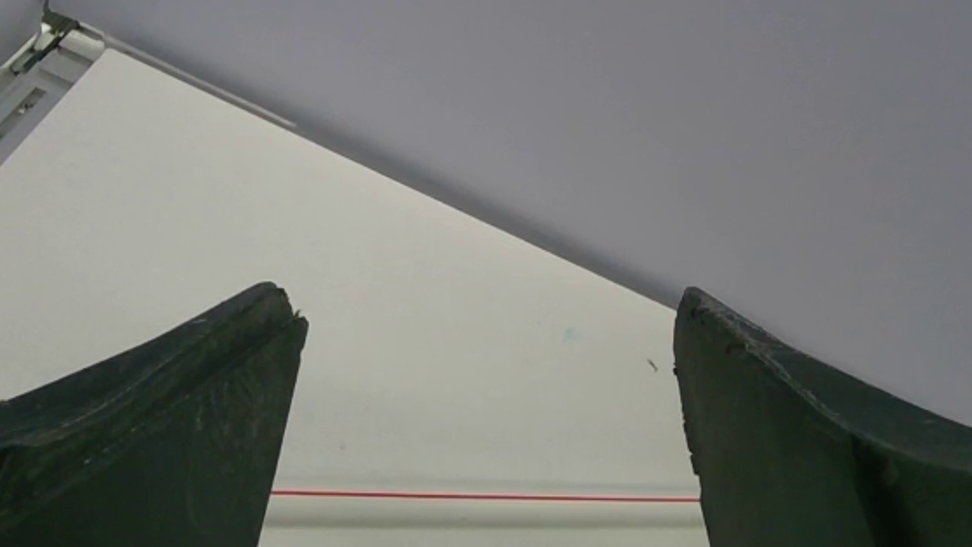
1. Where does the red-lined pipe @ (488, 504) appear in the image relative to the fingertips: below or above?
The red-lined pipe @ (488, 504) appears below the fingertips in the image.
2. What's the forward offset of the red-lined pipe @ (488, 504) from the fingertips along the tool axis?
9.0 centimetres or so.
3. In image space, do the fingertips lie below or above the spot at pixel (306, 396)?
In the picture, the fingertips are above the spot at pixel (306, 396).
